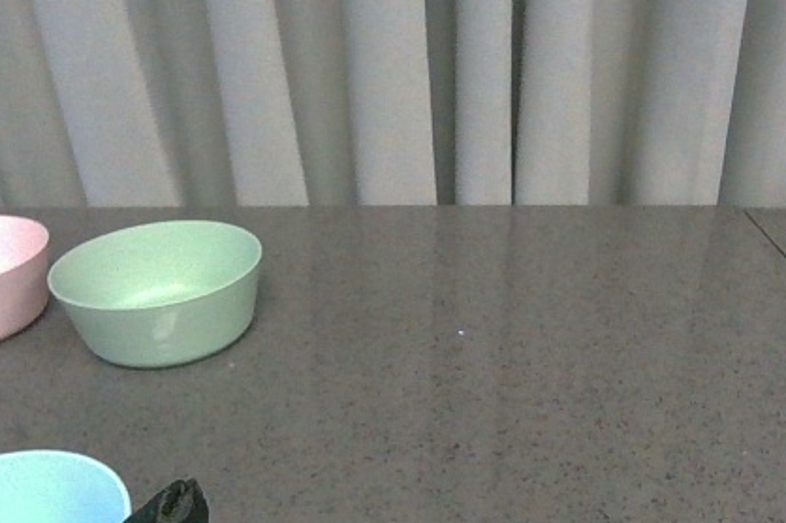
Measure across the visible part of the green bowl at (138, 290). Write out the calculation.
True span ≈ 10.8 cm
Edge pixels: (51, 293), (254, 293)
Span in pixels = 254 - 51 = 203 px
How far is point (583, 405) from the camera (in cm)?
37.9
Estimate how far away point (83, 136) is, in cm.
61.1
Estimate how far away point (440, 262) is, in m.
0.53
